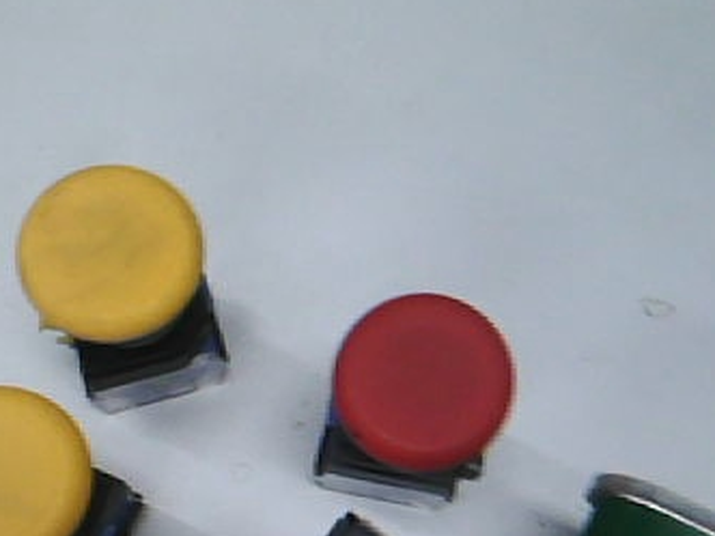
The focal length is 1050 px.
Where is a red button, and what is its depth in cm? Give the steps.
Pixel: (425, 373)
Edges: (334, 382), (513, 382)
Apparent size = 513 - 334 = 179 px
Actual size: about 3.7 cm
Distance = focal length * actual size / apparent size = 1050 * 3.7 / 179 = 21.7 cm
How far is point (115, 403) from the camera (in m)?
0.28
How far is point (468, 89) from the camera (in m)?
0.32
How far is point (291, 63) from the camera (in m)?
0.31
